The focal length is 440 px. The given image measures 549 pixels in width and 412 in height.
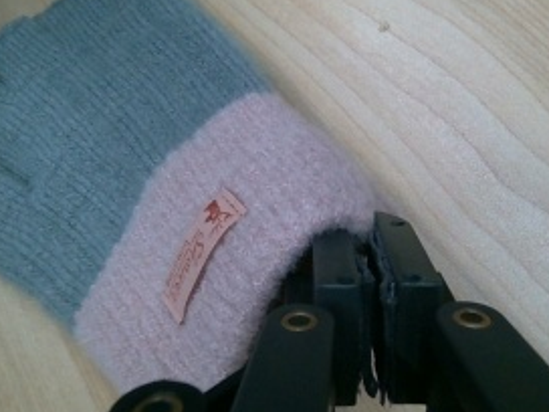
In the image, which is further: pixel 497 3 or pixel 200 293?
pixel 497 3

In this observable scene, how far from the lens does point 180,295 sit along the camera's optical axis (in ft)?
0.333

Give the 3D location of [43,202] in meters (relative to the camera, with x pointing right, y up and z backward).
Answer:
(-0.065, 0.001, -0.132)

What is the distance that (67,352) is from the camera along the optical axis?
0.148m

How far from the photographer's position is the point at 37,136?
0.140 m

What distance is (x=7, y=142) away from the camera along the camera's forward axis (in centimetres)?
14.1

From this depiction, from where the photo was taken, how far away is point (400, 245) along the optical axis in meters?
0.086

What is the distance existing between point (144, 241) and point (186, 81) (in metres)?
0.049

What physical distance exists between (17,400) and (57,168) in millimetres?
77

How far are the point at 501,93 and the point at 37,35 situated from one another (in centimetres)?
15.7

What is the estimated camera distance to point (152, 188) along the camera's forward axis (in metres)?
0.125

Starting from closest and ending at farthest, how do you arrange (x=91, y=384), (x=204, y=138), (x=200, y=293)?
1. (x=200, y=293)
2. (x=204, y=138)
3. (x=91, y=384)

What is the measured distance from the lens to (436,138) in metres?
0.141

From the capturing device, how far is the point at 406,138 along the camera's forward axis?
143 millimetres

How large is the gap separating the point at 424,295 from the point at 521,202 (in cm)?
8.0

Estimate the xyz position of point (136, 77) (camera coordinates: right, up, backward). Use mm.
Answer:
(-41, 39, -140)

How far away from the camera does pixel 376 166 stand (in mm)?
143

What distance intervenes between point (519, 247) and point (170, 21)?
129mm

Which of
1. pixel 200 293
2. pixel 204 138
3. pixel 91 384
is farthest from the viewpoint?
pixel 91 384

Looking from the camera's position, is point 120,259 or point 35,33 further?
point 35,33

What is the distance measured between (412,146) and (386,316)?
0.082m

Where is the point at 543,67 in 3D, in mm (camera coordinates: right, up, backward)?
(91, 47, -140)

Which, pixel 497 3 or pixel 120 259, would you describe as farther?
pixel 497 3
